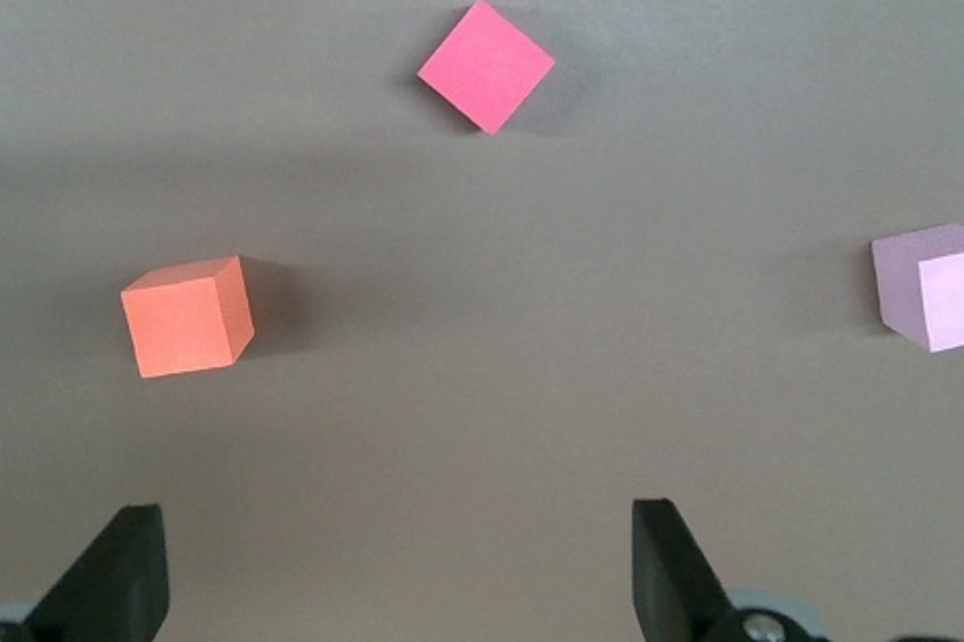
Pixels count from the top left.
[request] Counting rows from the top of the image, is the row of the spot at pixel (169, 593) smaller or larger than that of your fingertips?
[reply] Larger.
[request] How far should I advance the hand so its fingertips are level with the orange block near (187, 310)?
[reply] 33.7cm.
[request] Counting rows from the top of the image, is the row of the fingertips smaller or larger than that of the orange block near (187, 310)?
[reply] Larger.
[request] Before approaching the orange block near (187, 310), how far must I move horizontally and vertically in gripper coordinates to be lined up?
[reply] Left by 15.5cm and down by 3.5cm.
